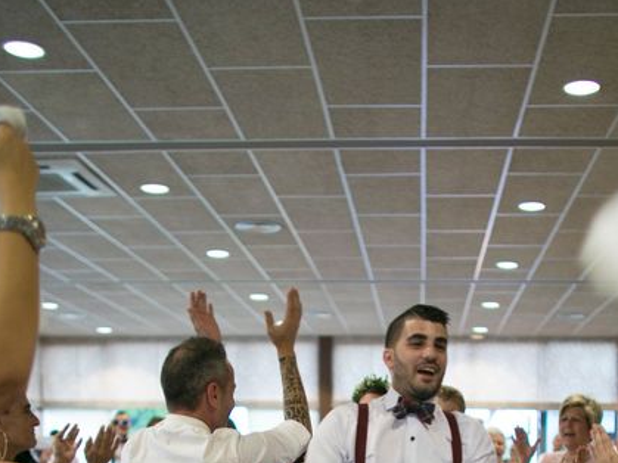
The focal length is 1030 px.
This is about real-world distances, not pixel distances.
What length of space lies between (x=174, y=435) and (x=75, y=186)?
541 cm

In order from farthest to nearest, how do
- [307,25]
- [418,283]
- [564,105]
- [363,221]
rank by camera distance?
[418,283] → [363,221] → [564,105] → [307,25]

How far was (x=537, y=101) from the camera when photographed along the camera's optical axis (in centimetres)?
591

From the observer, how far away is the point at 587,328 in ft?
50.5

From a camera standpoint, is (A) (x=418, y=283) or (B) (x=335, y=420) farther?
(A) (x=418, y=283)

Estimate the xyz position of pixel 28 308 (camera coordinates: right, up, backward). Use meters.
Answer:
(-0.28, -0.08, -1.04)

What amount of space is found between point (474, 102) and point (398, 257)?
4.65 m

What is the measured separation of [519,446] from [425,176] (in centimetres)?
301

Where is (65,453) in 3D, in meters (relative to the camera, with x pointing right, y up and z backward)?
(-0.68, -0.62, -2.96)

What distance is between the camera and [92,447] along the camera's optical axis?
3058 millimetres

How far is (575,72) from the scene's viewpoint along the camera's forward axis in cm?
543

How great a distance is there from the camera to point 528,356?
56.0 ft

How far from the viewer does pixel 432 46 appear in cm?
510

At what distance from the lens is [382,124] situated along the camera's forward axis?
6.42 m

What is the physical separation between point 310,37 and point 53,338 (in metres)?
14.0

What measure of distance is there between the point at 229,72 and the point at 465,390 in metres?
12.4

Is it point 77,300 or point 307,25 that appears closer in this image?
point 307,25

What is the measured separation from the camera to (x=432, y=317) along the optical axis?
305 cm

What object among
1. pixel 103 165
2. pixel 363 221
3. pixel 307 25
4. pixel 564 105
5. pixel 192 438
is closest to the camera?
pixel 192 438

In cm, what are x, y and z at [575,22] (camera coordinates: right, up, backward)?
(126, 99, -477)

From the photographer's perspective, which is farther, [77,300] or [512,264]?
[77,300]

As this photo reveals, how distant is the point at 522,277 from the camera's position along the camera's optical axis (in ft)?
37.1

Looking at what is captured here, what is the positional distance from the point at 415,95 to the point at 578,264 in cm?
522
